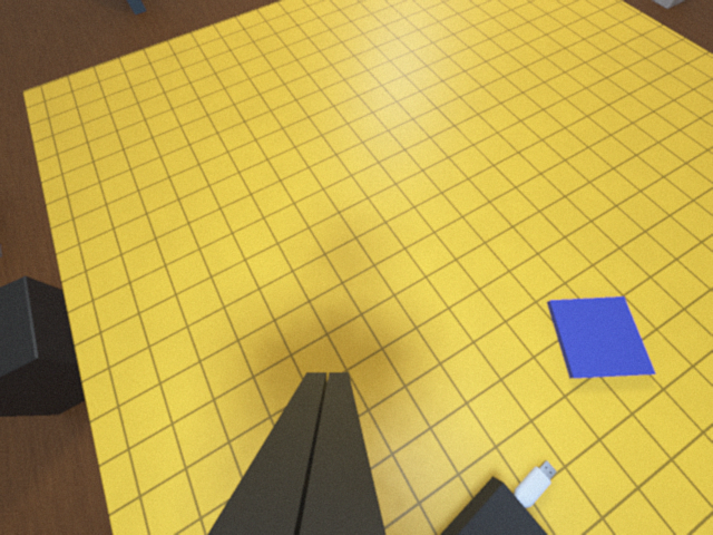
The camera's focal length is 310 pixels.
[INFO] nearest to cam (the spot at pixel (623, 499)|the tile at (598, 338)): spot at pixel (623, 499)
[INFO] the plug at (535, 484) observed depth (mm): 304
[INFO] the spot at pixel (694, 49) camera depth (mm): 564
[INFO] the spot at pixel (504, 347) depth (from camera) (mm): 365
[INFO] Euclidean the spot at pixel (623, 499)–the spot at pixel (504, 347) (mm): 170
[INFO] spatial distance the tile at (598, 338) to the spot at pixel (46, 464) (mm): 1756
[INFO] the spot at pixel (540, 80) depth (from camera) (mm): 544
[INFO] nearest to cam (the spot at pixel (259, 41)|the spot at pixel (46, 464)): spot at pixel (259, 41)
